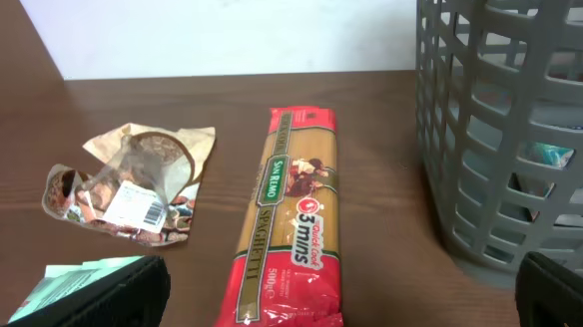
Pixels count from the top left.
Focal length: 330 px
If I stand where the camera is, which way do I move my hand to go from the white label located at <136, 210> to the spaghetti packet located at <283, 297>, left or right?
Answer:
right
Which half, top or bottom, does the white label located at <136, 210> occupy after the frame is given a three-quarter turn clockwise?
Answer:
bottom
